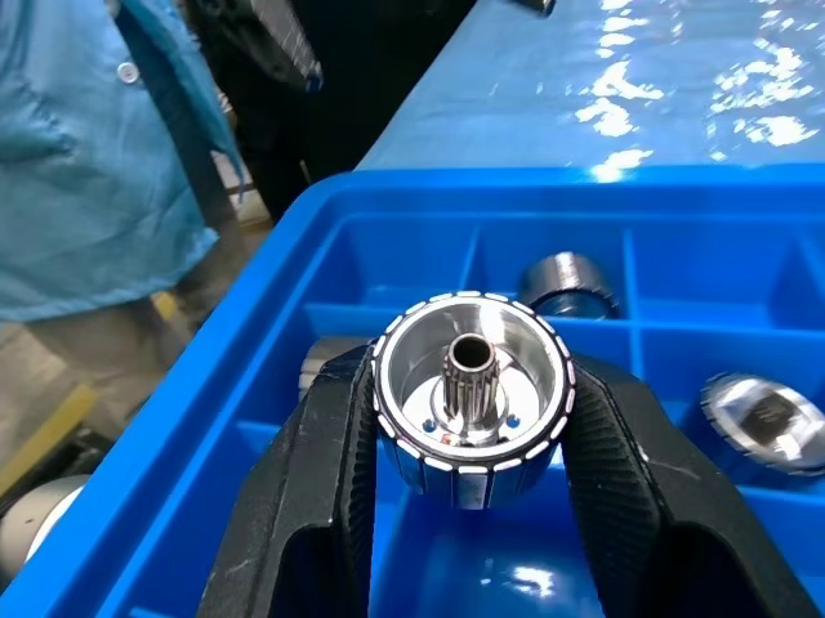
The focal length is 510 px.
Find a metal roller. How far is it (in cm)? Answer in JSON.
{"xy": [473, 372], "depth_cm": 7.7}
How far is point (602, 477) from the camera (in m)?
0.074
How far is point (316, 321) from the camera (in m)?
0.172
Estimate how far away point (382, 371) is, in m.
0.086
